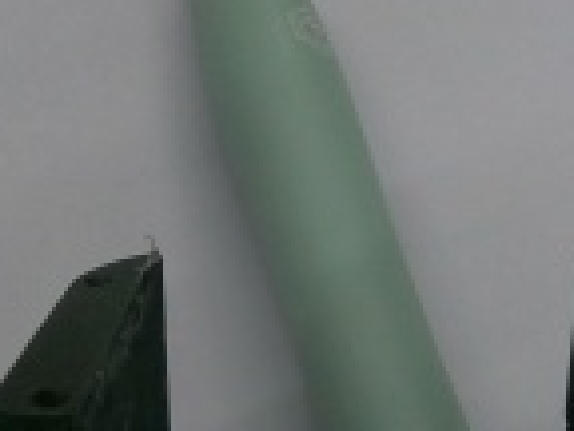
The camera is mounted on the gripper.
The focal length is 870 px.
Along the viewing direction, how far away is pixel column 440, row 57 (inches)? approximately 7.0 inches
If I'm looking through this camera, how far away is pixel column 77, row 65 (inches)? approximately 7.0 inches
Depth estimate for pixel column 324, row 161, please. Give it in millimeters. approximately 142 millimeters
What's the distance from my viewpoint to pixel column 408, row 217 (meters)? approximately 0.164 meters
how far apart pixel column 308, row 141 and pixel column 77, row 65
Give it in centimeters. approximately 5.9 centimeters
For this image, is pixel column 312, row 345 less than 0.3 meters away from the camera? yes
